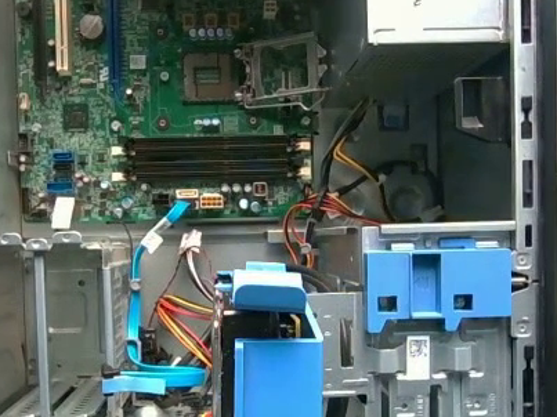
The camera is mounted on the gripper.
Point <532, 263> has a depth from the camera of 12.6 inches.
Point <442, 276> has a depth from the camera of 12.2 inches.
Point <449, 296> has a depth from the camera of 12.2 inches.
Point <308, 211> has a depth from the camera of 18.0 inches.
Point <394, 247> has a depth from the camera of 12.4 inches.
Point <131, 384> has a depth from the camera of 10.9 inches.
